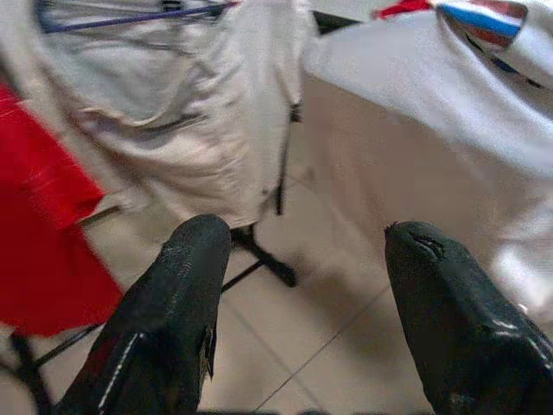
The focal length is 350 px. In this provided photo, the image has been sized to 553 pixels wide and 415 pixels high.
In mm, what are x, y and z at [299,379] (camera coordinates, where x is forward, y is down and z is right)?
(788, 389, 45)

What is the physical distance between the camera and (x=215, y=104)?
0.56 metres

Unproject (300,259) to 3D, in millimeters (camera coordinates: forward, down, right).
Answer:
(939, 141, 56)

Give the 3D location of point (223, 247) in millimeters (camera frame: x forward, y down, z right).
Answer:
(95, 11, -15)

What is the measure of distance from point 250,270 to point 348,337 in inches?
11.43

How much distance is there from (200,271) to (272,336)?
813 millimetres

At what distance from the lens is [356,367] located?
0.81m

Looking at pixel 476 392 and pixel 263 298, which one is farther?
pixel 263 298

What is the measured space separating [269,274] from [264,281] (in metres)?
0.02

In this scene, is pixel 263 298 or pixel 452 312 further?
pixel 263 298

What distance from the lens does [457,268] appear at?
2.70 inches

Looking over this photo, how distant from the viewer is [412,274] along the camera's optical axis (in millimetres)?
80

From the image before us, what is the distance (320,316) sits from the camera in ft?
2.82

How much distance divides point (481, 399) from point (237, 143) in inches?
21.54

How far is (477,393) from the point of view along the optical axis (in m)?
0.06

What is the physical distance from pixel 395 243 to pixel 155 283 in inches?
2.31

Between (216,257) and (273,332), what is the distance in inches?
31.53

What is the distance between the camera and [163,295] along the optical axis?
0.205 feet

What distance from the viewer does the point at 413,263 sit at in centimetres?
8.0

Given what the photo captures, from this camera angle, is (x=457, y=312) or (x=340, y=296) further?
(x=340, y=296)

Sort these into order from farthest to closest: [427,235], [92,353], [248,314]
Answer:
[248,314], [427,235], [92,353]

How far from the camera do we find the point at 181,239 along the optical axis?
0.08 meters

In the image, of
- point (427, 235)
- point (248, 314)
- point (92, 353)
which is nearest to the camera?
point (92, 353)
